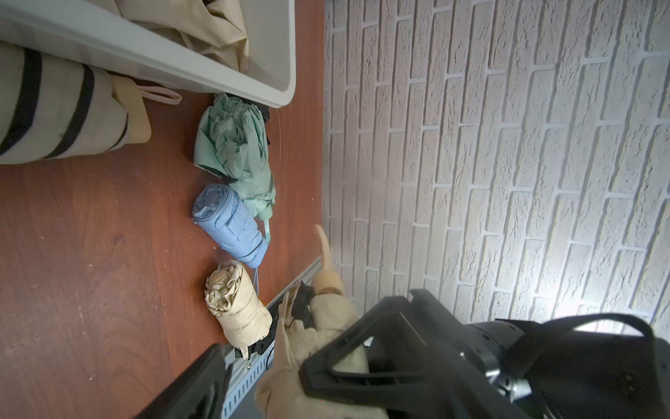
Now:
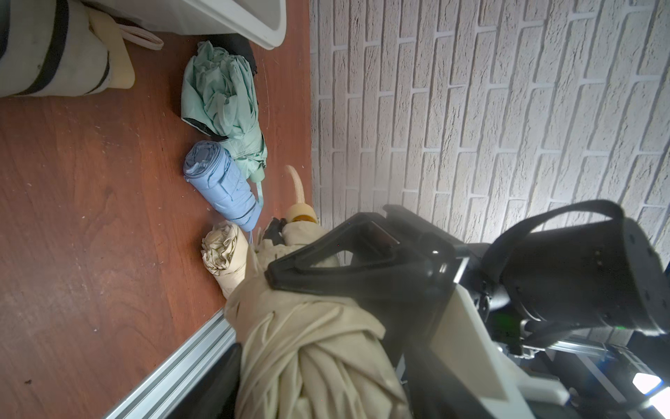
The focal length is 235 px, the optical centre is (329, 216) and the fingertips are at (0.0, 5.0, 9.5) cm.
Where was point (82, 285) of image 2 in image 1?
[82, 333]
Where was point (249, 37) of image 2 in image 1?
[259, 101]
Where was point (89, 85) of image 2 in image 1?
[107, 144]
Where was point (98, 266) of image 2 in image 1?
[100, 313]
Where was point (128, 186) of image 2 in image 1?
[137, 232]
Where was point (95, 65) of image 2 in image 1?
[114, 128]
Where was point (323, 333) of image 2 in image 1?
out of view
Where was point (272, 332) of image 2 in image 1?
out of view
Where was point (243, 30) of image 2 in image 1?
[253, 97]
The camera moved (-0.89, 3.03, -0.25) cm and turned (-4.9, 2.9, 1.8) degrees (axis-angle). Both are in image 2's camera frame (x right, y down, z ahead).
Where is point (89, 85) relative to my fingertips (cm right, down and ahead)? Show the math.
In image 1: (107, 144)
Lens distortion: small
With the camera's turn undone = (107, 144) rotated by (4.9, -2.9, -1.8) degrees = (73, 125)
Shift in y = 125 - 85 = 40 px
Pixels from centre = 125 - 216 = -91 px
Depth = (focal length · move down - pixels from centre · move ahead) / shift = (235 · 3.03 - (-91) · (-0.25)) / 40 = (712.05 - 22.75) / 40 = 689.3 / 40 = 17.2 cm
Right of the camera ≈ -17.6 cm
Down from the camera ≈ -9.1 cm
From the fingertips = (right, down, depth) - fingertips = (-17.6, -9.1, 17.2) - (0.0, 5.0, 9.5) = (-17.6, -14.1, 7.7) cm
Between the fingers? no
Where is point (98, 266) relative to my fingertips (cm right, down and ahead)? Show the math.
In image 1: (100, 313)
Lens distortion: small, but non-square pixels can throw off triangulation
Depth by eye ≈ 22.3 cm
Right of the camera ≈ -22.1 cm
Down from the camera ≈ 4.5 cm
From the fingertips = (right, down, depth) - fingertips = (-22.1, 4.5, 22.3) - (0.0, 5.0, 9.5) = (-22.1, -0.5, 12.8) cm
Between the fingers? no
